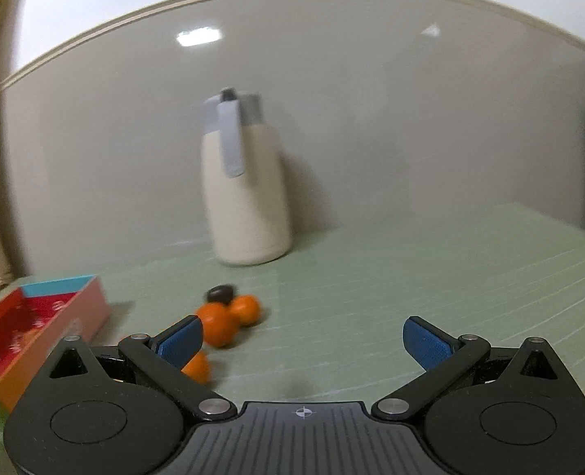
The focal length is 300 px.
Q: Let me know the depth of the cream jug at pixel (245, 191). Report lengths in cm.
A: Approx. 42.6 cm.
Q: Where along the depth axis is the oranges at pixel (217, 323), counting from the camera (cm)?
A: Approx. 25.5 cm.
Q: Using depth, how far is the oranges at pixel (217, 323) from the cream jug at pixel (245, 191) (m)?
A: Approx. 0.221 m.
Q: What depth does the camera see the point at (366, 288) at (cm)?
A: Approx. 34.4 cm.
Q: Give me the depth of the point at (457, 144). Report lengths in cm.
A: Approx. 57.8 cm.
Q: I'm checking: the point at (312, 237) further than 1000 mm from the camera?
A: No.
